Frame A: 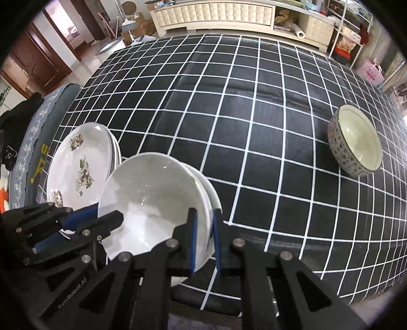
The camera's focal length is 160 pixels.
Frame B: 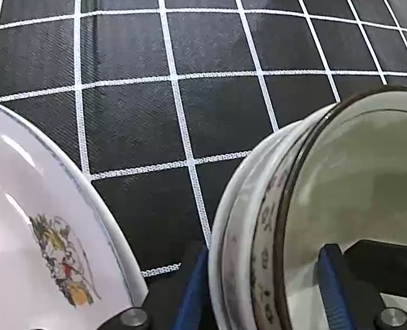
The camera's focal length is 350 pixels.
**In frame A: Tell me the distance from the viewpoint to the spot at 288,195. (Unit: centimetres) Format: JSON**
{"value_cm": 16.6}

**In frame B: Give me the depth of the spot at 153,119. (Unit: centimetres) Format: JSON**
{"value_cm": 16.2}

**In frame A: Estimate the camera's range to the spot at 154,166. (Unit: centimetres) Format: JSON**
{"value_cm": 12.6}

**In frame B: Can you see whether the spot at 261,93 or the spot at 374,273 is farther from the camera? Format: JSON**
{"value": "spot at 261,93"}

